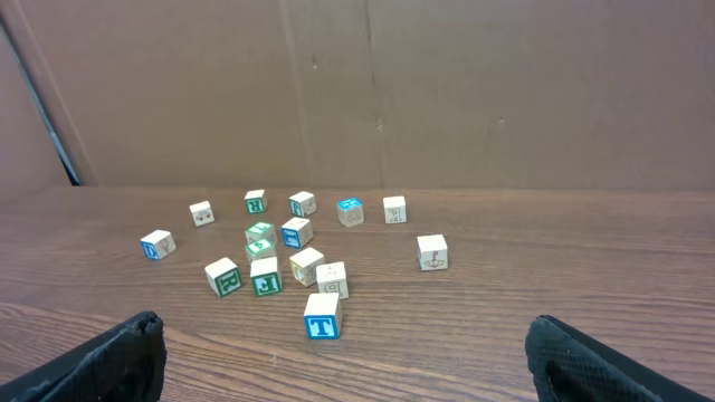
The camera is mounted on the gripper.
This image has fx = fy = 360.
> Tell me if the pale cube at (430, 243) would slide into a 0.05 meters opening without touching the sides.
Yes.
